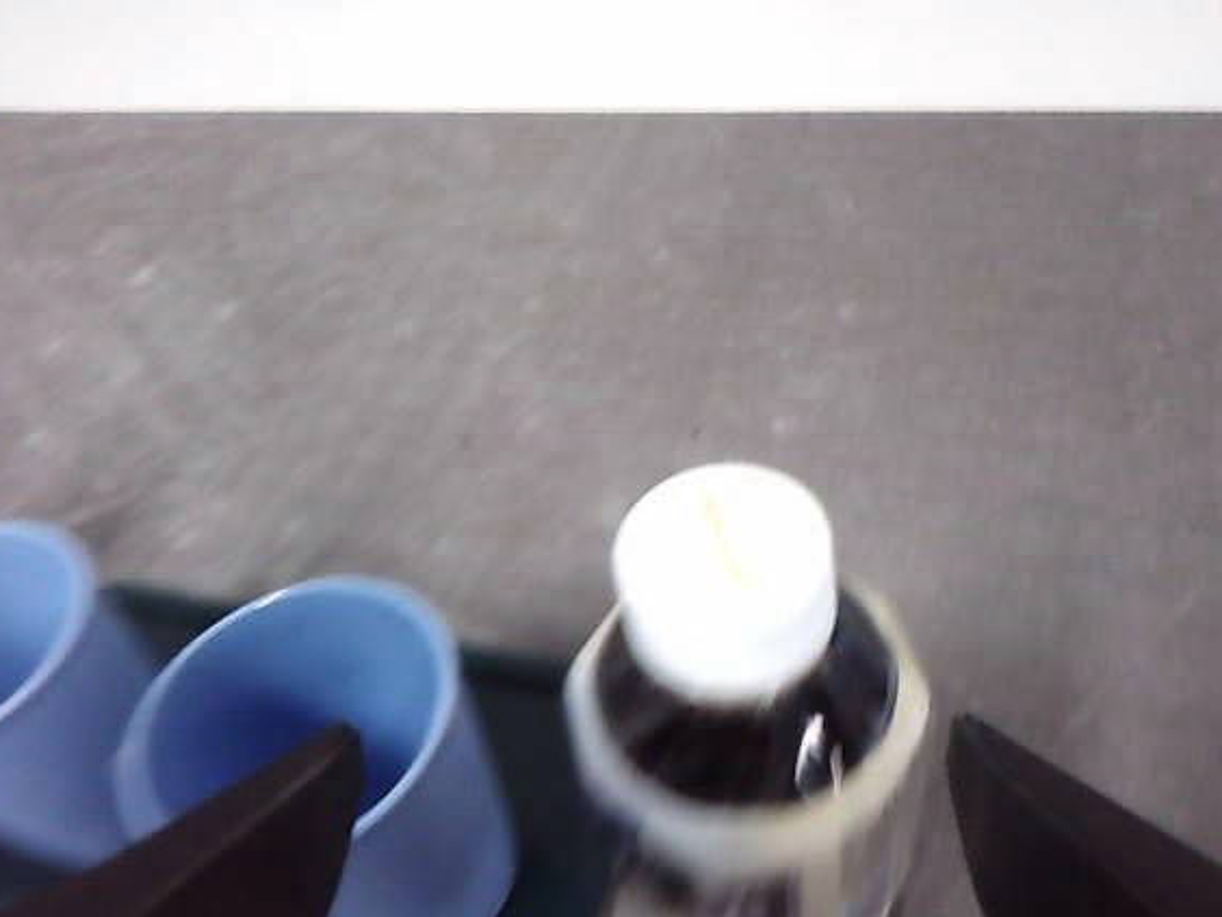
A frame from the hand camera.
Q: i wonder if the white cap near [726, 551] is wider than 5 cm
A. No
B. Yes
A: A
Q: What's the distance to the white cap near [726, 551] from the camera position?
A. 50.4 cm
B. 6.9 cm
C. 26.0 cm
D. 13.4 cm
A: D
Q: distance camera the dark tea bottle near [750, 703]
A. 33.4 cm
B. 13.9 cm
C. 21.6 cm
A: B
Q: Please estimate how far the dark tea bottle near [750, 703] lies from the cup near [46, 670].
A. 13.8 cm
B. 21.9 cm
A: B
